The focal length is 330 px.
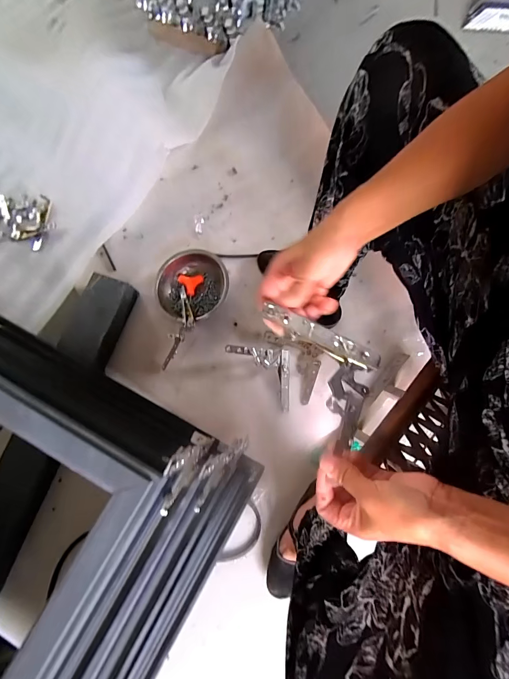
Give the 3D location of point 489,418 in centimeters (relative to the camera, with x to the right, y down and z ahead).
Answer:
(26.0, 8.9, 35.1)

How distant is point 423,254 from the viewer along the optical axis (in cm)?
42.6

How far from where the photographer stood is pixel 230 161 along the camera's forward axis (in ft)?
3.243

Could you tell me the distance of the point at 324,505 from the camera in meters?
0.326

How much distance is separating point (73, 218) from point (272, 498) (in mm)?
910

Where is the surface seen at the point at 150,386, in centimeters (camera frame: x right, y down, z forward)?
(-24.3, 11.7, 79.5)

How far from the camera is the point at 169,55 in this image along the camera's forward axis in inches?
46.87

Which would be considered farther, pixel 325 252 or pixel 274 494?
pixel 274 494

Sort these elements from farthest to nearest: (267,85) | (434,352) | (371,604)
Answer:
(267,85) > (434,352) > (371,604)

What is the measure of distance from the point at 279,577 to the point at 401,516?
48.4cm

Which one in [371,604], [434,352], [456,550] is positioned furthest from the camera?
[434,352]

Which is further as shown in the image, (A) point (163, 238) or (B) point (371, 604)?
(A) point (163, 238)

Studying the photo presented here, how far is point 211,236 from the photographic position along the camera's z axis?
0.913 metres

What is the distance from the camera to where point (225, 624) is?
0.642 m

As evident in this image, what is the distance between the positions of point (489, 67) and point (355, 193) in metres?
1.139

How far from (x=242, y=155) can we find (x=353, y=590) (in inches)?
40.29

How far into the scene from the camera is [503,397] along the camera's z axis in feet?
1.100

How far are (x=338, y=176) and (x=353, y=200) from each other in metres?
0.171

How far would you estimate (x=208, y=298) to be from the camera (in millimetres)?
849

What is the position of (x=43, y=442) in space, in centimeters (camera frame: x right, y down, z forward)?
(-22.7, 11.4, 36.1)

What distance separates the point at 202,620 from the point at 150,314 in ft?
2.302

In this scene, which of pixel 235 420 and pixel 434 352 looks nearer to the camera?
pixel 434 352

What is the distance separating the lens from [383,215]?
360 mm
